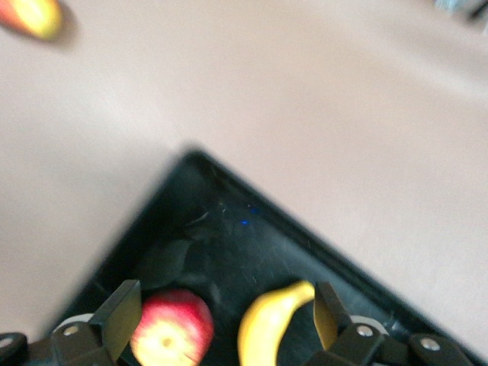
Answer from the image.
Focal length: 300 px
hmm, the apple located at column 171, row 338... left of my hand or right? left
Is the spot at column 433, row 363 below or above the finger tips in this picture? below
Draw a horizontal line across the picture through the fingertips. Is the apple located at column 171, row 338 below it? yes
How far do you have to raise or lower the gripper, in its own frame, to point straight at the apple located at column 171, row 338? 7.6 cm down
